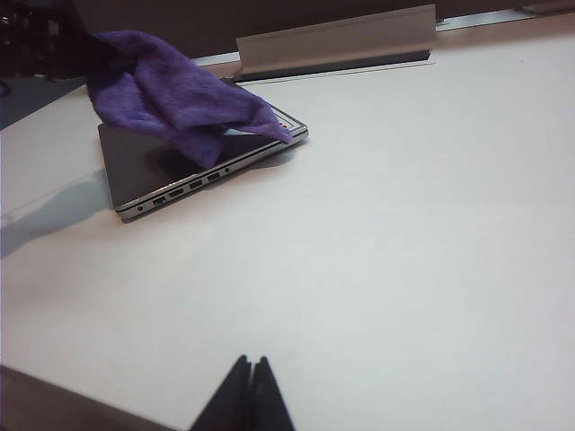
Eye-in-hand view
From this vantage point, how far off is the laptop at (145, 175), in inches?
Approximately 18.3 inches.

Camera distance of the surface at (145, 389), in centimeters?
Approximately 25.4 centimeters.

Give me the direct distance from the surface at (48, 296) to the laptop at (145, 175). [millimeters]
Approximately 165 millimeters.

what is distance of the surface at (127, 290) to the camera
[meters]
Approximately 0.337 meters.

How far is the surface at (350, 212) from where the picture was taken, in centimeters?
Approximately 34.8 centimeters.

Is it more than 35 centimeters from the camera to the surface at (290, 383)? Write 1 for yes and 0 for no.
0

